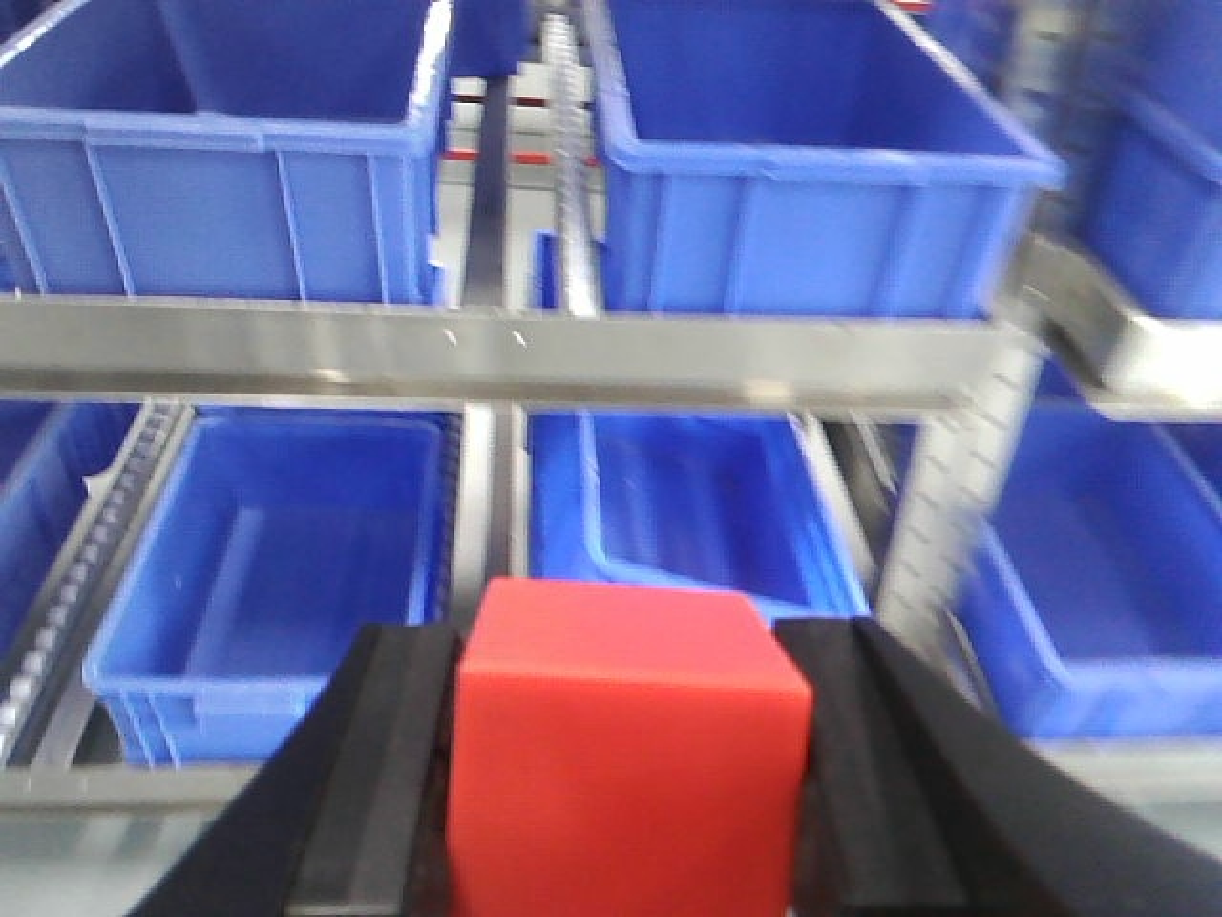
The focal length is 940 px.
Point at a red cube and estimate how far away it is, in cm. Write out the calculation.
Position in the image: (634, 721)
Opposite edges: (455, 745), (804, 767)
Size in the image = sqrt((804 - 455)^2 + (767 - 745)^2) = 350 px
Physical size ≈ 3.3 cm
Distance = focal length * physical size / size in the image = 940 * 3.3 / 350 = 8.9 cm
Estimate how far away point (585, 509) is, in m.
1.005
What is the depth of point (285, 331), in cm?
72.6
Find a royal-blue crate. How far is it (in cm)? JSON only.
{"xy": [294, 533], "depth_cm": 128.7}
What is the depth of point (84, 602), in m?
1.125
